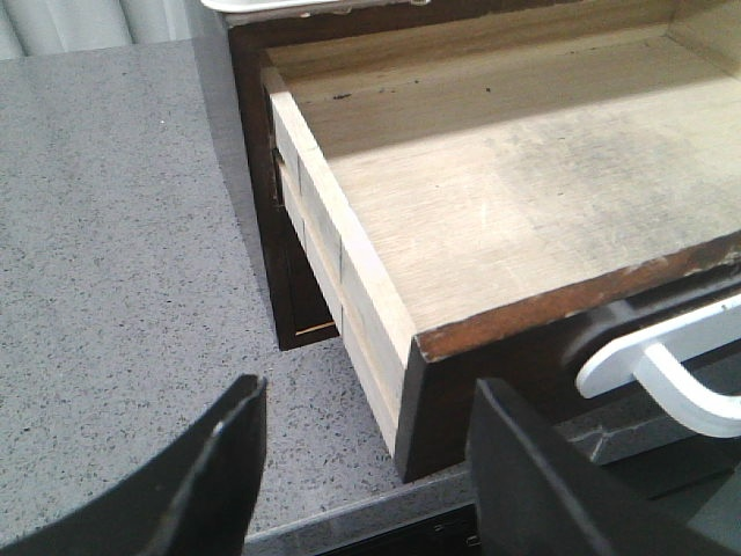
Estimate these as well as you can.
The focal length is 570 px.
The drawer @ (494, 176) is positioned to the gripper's right.
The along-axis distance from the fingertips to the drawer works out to 202 millimeters.
